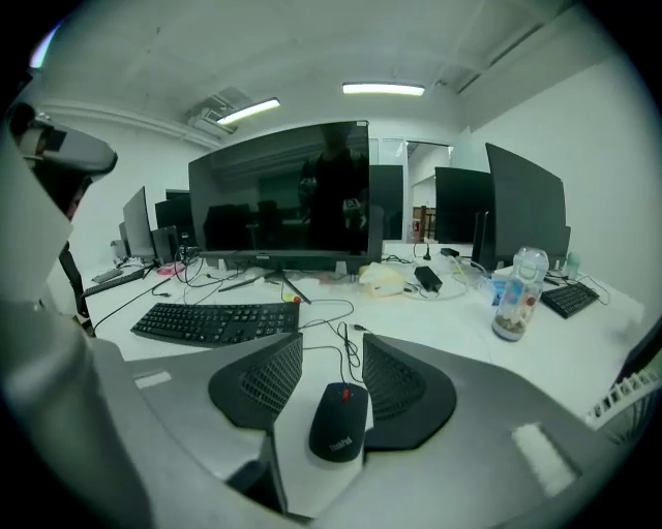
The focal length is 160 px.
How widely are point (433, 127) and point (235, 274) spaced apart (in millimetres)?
3609

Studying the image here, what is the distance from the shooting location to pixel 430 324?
0.945ft

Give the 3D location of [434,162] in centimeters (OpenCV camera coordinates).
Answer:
(188.5, -178.2, 230.5)

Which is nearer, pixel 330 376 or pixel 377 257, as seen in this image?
pixel 330 376

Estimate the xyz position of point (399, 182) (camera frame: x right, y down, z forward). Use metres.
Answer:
(0.313, -0.359, 0.654)

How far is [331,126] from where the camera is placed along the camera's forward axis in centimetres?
30.9

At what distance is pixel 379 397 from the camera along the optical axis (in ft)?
0.276

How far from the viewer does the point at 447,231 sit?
63.9 centimetres

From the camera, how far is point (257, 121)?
2.354 meters

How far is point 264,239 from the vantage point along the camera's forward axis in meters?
0.423

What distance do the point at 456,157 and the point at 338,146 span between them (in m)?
3.010

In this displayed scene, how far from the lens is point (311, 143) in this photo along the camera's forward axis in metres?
0.326

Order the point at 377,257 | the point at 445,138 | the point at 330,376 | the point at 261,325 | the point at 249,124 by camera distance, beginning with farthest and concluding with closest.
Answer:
the point at 249,124 > the point at 445,138 > the point at 377,257 > the point at 261,325 > the point at 330,376

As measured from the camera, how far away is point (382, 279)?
40.2cm

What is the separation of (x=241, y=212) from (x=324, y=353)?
0.423m

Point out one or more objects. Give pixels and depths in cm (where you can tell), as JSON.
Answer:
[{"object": "monitor", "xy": [279, 190], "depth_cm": 37.3}, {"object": "white tabletop", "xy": [455, 336], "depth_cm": 24.4}, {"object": "keyboard", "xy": [211, 320], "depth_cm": 27.6}, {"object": "bottle", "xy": [514, 292]}]

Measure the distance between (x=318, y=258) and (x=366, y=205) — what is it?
0.629 ft

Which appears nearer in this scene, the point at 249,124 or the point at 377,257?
the point at 377,257
